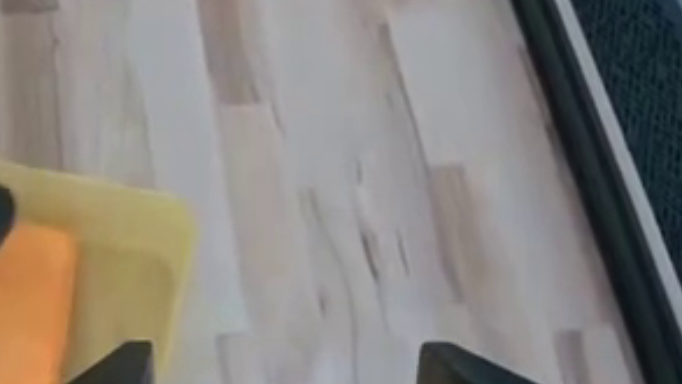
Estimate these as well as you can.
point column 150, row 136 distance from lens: 46.6 centimeters
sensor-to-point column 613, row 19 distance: 98.0 centimeters
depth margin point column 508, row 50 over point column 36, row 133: 10.9 centimeters
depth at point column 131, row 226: 43.7 centimeters
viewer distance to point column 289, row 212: 46.5 centimeters
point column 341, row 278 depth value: 45.4 centimeters
